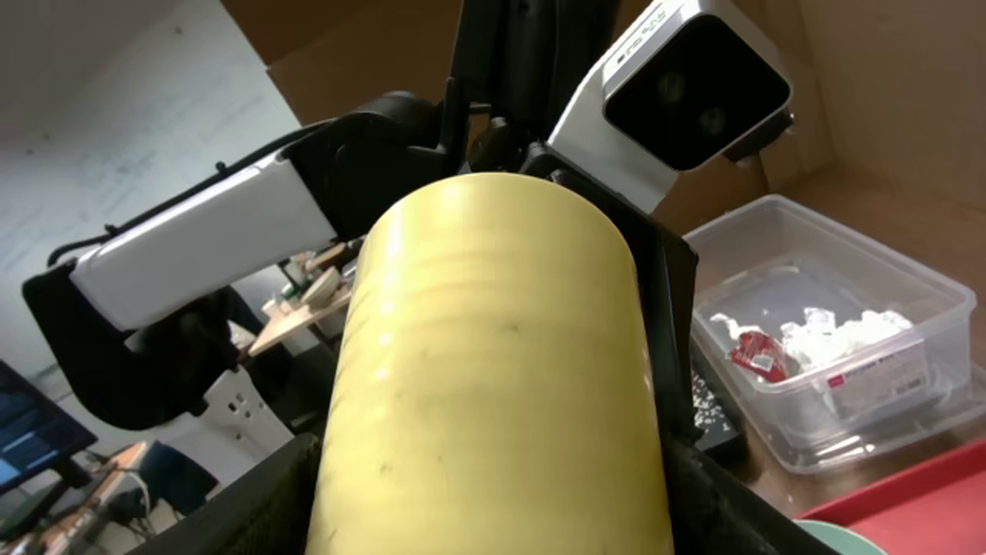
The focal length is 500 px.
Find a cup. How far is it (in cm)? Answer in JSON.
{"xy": [493, 355], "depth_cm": 7.7}
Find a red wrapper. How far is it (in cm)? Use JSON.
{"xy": [755, 347], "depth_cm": 48.9}
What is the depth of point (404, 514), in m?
0.07
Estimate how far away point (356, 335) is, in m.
0.09
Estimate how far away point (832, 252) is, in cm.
57.2
